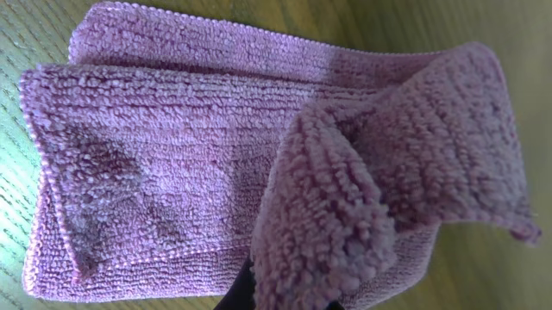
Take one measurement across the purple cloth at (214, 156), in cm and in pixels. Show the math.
Physical size: about 15.4 cm
Edge pixels: (38, 149), (523, 169)
Size in pixels = sqrt((523 - 38)^2 + (169 - 149)^2) = 485 px
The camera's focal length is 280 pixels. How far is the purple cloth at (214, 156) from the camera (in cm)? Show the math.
Depth = focal length * physical size / size in pixels = 280 * 15.4 / 485 = 8.9 cm
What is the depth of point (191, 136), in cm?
11.0
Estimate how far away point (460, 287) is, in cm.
19.9
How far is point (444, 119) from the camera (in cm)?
8.8
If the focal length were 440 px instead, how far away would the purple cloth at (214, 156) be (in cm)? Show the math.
Depth = focal length * physical size / size in pixels = 440 * 15.4 / 485 = 14.0 cm
